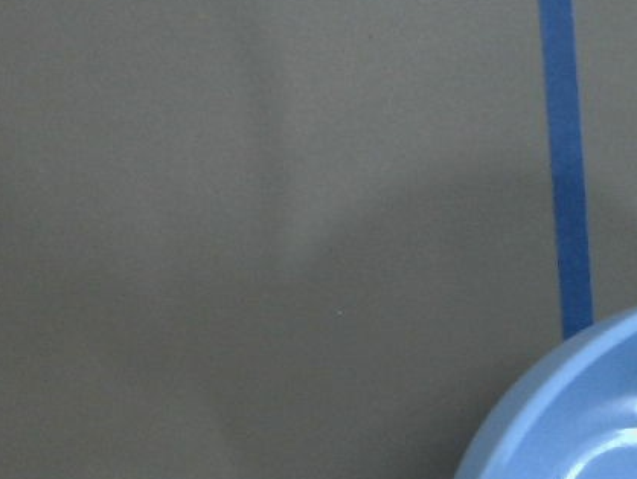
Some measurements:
[request] Work out how far the spot at (300, 467) is from the camera's viewpoint.
[A] 10.4 centimeters [B] 18.2 centimeters
[reply] B
[request] How far away from the viewer does the spot at (278, 406) sit?
[A] 11.7 centimeters [B] 17.9 centimeters
[reply] B
[request] Distance from the spot at (445, 406) to the spot at (395, 119)?
[A] 25.3 centimeters [B] 4.2 centimeters [C] 7.7 centimeters [D] 13.9 centimeters
[reply] C
[request] Say how far the spot at (162, 153) is from the spot at (300, 467).
[A] 12.2 centimeters [B] 8.5 centimeters
[reply] B
[request] Find the depth of the spot at (162, 153).
[A] 8.4 centimeters [B] 16.8 centimeters
[reply] B
